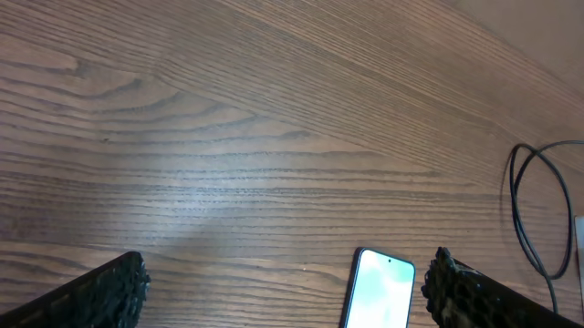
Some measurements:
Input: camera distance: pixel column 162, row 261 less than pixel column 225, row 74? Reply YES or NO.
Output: YES
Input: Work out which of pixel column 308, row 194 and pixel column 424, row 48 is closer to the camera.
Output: pixel column 308, row 194
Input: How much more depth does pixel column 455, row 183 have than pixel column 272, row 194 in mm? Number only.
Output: 116
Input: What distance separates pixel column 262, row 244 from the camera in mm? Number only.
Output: 244
